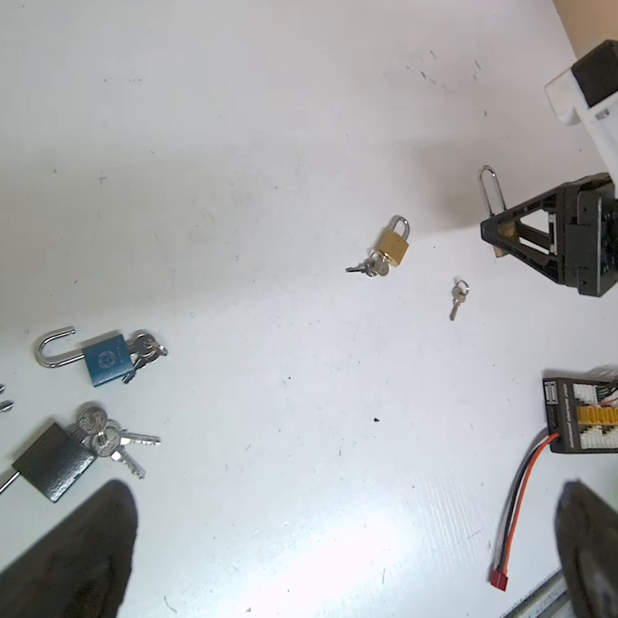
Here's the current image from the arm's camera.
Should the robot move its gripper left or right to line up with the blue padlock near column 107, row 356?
Left
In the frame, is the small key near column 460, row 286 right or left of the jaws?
Right
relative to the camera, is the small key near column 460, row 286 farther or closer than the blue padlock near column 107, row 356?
Farther
